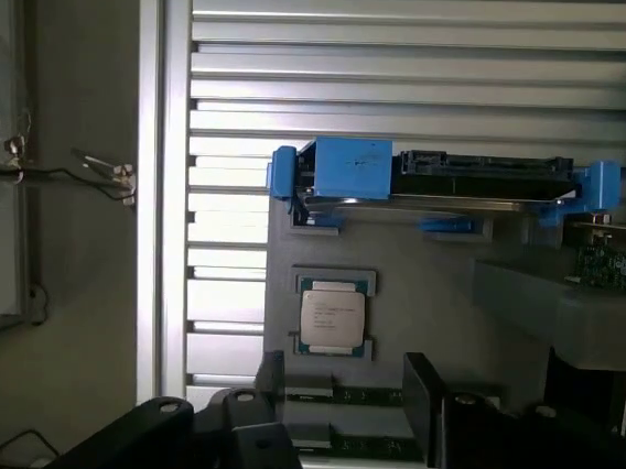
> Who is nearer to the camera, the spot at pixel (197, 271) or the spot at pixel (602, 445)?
The spot at pixel (602, 445)
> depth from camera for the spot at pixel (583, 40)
11.8 inches
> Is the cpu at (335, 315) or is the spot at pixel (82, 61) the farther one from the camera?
The spot at pixel (82, 61)
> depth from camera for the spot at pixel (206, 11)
12.0 inches
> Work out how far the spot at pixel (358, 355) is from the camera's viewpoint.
11.5 inches
